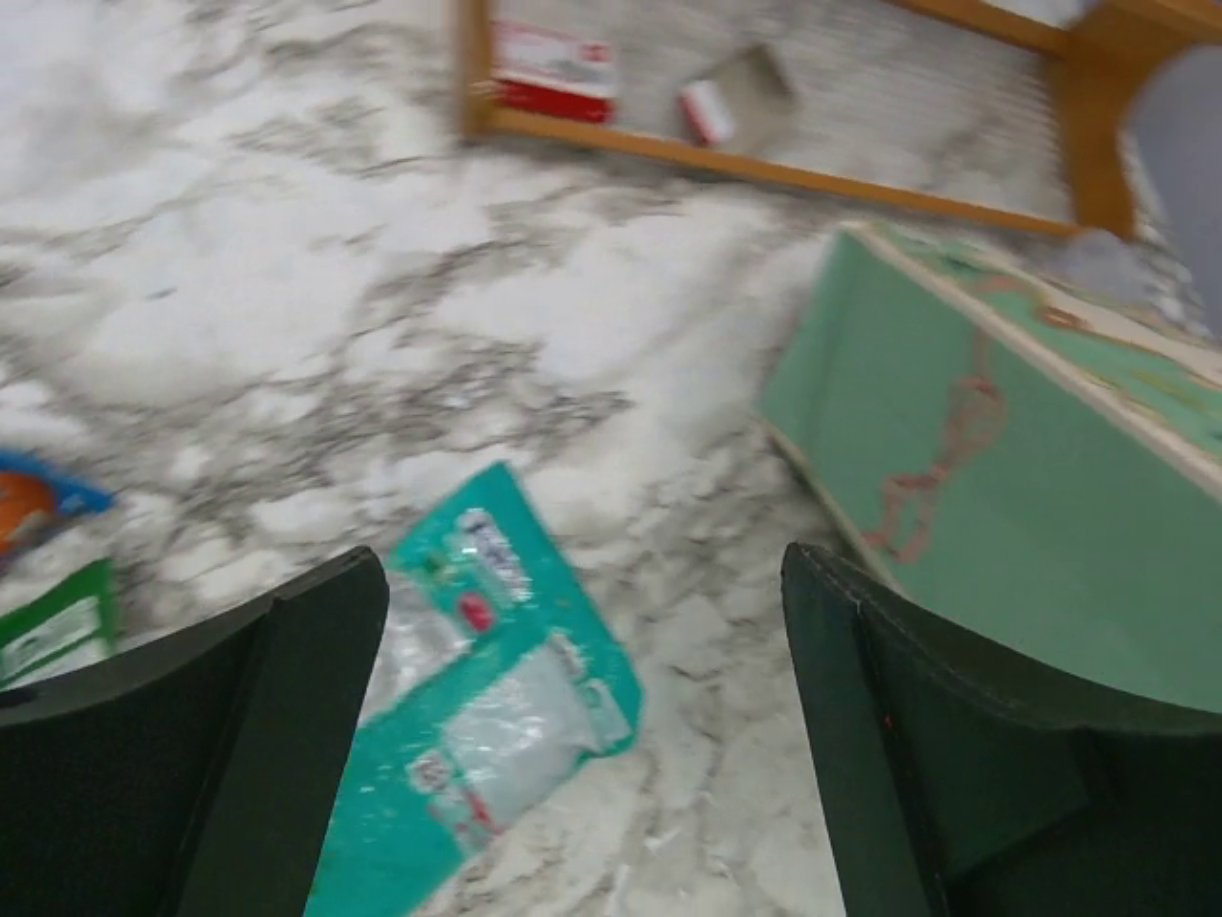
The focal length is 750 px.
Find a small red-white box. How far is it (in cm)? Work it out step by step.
Pixel: (558, 75)
Endpoints: (497, 62), (615, 85)
Span in the image = sqrt((615 - 497)^2 + (85 - 62)^2) = 120 px
Physical span: about 6.2 cm
Depth = focal length * physical span / span in the image = 750 * 6.2 / 120 = 38.8 cm
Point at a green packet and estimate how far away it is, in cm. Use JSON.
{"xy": [65, 631], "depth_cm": 24.0}
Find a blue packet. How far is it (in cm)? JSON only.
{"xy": [537, 698], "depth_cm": 29.6}
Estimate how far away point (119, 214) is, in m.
0.30
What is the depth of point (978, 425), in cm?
27.9
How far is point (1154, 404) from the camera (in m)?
0.24
